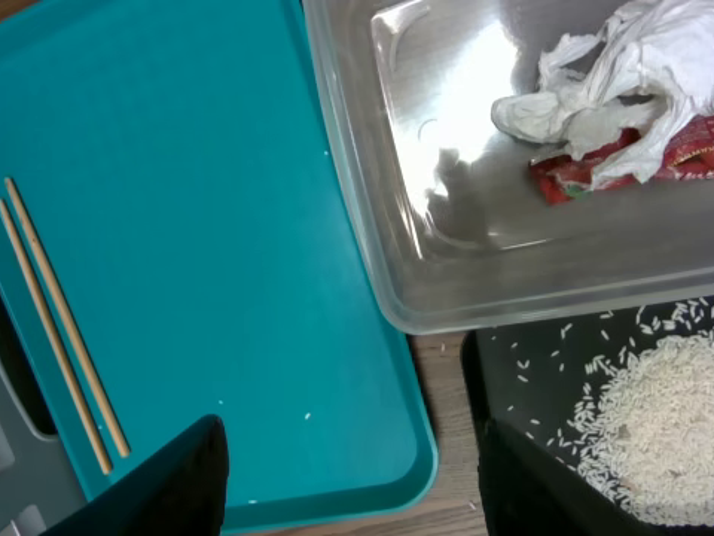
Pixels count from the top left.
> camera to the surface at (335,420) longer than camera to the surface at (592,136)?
Yep
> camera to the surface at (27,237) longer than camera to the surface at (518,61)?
Yep
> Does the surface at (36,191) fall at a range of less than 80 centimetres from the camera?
Yep
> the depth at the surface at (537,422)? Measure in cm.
32.2 centimetres
